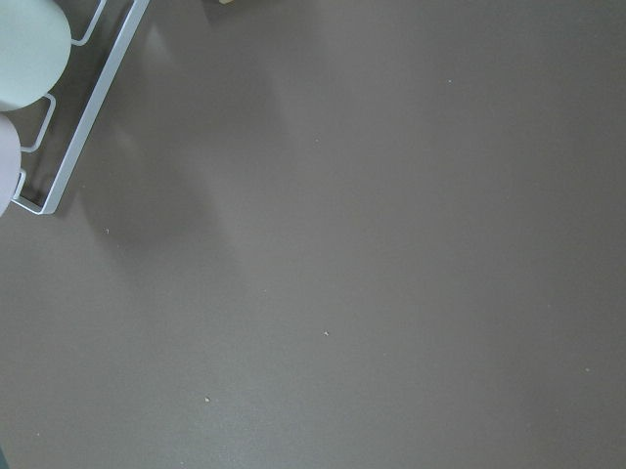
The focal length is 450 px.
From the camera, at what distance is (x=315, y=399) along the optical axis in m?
0.34

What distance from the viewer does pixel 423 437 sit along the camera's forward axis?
338 millimetres

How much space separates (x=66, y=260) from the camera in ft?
1.17

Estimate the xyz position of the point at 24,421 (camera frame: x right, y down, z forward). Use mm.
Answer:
(-239, 153, 374)

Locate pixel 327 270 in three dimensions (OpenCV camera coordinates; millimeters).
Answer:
(10, 24, 335)

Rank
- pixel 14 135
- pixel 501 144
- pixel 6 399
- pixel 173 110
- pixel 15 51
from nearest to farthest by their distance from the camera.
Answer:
pixel 15 51 < pixel 14 135 < pixel 501 144 < pixel 173 110 < pixel 6 399

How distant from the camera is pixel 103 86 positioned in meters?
0.34

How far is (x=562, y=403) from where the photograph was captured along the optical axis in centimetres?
32.5

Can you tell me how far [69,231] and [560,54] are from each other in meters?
0.38

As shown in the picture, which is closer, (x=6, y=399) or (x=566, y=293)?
(x=566, y=293)

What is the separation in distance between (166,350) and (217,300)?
0.191 feet

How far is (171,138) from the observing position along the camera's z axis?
33.9cm

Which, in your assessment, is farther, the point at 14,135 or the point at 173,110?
the point at 173,110

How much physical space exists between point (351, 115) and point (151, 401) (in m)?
0.27

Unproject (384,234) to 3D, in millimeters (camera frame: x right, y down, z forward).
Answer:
(51, -2, 328)

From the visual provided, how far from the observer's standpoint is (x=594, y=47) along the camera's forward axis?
30.1 cm

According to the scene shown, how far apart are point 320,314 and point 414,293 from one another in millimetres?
70

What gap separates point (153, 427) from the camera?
36.2 cm

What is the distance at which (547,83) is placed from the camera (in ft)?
1.00

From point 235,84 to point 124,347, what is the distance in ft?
0.72

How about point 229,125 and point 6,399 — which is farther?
point 6,399

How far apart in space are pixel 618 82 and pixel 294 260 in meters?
0.25

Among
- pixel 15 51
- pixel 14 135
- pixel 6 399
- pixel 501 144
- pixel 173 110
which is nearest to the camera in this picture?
pixel 15 51
